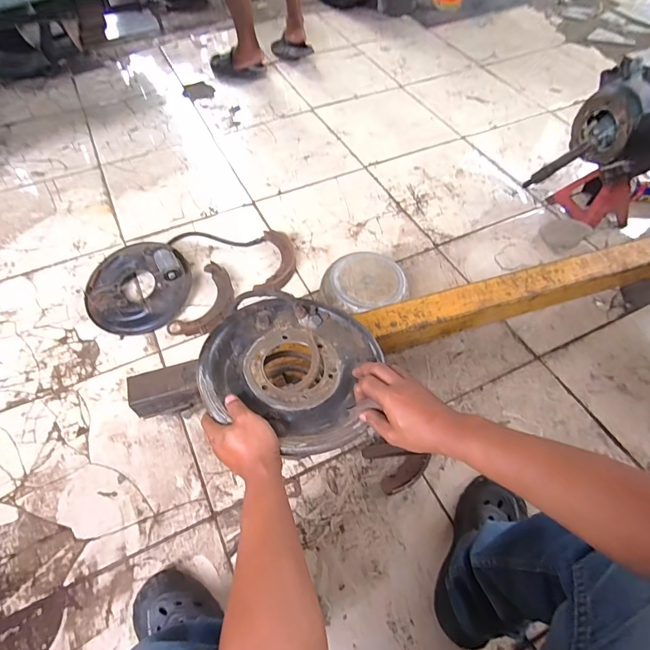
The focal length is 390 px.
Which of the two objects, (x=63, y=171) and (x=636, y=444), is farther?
(x=63, y=171)

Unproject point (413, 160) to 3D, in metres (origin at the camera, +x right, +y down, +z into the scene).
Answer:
(0.298, -0.563, 1.402)

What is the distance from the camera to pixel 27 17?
158.2cm

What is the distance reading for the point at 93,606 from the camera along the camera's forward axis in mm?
635

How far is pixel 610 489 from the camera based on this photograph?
0.329 meters

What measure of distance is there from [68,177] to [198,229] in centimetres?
53.2

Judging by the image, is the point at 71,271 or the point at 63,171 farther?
the point at 63,171

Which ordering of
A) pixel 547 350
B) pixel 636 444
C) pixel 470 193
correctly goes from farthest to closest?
pixel 470 193 → pixel 547 350 → pixel 636 444

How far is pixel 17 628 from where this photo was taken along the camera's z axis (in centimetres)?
61.7

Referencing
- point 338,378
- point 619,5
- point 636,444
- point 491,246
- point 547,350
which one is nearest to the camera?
point 338,378

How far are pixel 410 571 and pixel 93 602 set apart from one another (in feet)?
1.824

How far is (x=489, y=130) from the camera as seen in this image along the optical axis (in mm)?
1511

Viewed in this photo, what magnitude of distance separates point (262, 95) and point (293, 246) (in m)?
0.834

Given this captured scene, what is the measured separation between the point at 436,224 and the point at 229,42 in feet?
4.337

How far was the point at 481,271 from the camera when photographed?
1120mm

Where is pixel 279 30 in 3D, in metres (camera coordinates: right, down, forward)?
(-0.216, -1.348, 1.842)

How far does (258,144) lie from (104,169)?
0.530 meters

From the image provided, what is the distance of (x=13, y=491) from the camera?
0.730 meters

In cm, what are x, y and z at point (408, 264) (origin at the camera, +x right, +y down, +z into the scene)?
(22.9, -16.8, 113.7)

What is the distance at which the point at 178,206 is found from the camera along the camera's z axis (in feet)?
3.965

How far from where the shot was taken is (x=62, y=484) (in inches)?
29.30

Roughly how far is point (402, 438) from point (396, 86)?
5.334 feet
